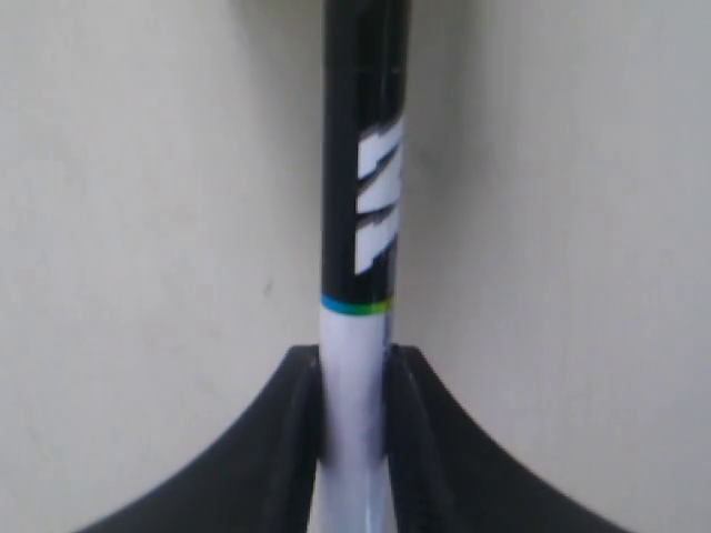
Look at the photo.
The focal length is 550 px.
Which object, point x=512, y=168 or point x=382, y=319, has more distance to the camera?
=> The farther one is point x=512, y=168.
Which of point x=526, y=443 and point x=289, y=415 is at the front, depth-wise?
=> It looks like point x=289, y=415 is nearer.
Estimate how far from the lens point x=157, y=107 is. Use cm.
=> Around 13.7 cm.
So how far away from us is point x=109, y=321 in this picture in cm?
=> Point x=109, y=321 sits about 15.5 cm away.
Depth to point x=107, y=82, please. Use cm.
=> That's 13.6 cm.
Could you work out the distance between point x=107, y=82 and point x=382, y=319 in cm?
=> Around 9.2 cm.
